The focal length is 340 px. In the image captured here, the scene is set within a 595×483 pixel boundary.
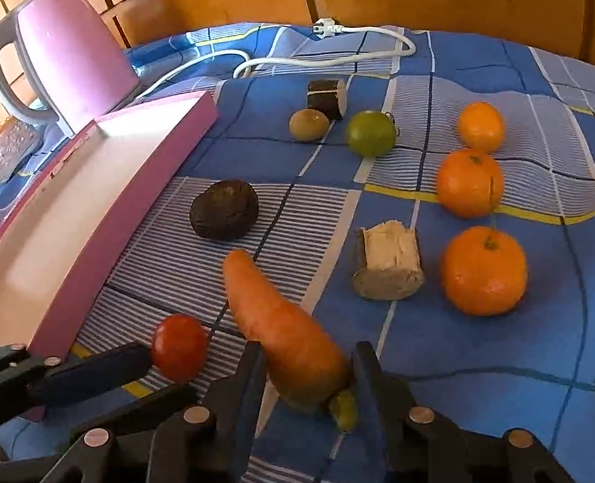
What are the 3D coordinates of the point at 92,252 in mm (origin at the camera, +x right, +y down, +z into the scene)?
(-125, 5, 178)

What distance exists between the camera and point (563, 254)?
133 mm

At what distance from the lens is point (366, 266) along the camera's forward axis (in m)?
0.133

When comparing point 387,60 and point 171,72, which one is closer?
point 387,60

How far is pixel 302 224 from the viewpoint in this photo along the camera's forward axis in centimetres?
19.2

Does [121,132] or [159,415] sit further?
[121,132]

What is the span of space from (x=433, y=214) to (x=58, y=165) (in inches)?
14.60

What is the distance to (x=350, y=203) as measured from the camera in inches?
7.68

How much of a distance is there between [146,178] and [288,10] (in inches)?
14.12

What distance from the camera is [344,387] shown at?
109 mm

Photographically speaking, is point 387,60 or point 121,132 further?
point 121,132

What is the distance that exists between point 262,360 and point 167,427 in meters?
0.044

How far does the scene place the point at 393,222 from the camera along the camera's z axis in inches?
5.65

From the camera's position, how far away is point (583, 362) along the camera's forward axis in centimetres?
9.4

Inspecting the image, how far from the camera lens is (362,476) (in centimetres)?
9.4

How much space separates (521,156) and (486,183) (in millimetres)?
75

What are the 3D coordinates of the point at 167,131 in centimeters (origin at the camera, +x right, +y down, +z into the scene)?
(-12.9, -11.1, 30.5)
